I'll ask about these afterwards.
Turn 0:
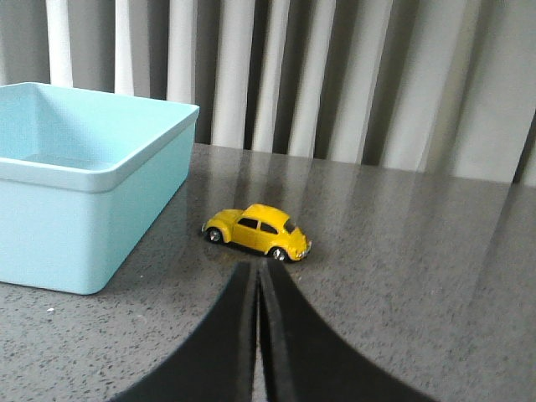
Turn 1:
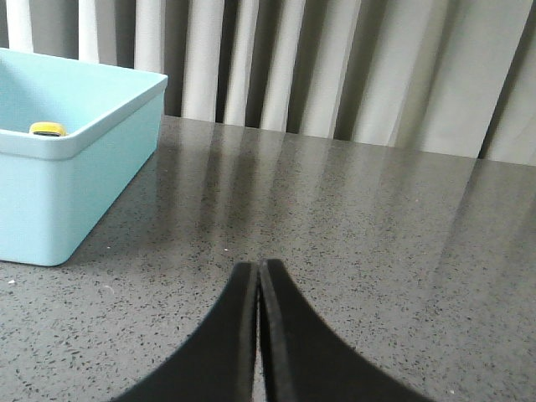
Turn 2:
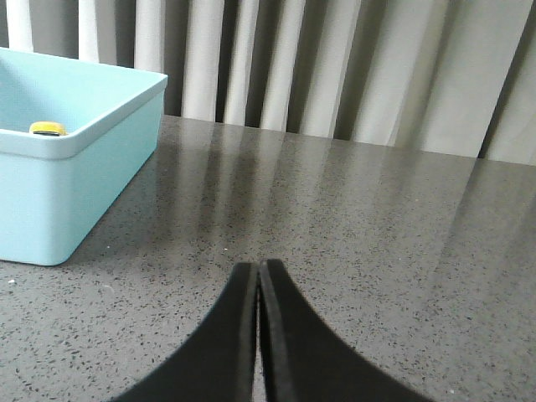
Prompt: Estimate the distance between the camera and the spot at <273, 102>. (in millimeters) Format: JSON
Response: {"result_mm": 765}

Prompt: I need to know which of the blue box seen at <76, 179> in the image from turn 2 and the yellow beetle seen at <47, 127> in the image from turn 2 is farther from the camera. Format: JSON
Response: {"result": "yellow beetle"}

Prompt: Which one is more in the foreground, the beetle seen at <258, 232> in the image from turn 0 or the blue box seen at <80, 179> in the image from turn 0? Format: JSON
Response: {"result": "blue box"}

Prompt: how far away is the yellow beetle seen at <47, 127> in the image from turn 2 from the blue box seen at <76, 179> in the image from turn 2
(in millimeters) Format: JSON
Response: {"result_mm": 210}

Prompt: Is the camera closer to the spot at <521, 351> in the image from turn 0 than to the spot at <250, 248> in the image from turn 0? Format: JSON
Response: {"result": true}

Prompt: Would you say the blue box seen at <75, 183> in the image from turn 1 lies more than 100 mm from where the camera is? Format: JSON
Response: {"result": true}

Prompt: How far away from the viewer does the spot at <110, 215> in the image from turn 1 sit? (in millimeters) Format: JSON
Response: {"result_mm": 395}

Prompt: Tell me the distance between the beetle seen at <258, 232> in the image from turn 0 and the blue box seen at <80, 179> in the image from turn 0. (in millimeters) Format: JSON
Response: {"result_mm": 182}

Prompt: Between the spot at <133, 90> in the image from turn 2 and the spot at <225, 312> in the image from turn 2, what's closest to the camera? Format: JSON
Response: {"result": "spot at <225, 312> in the image from turn 2"}

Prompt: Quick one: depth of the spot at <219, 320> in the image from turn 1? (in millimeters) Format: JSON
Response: {"result_mm": 81}

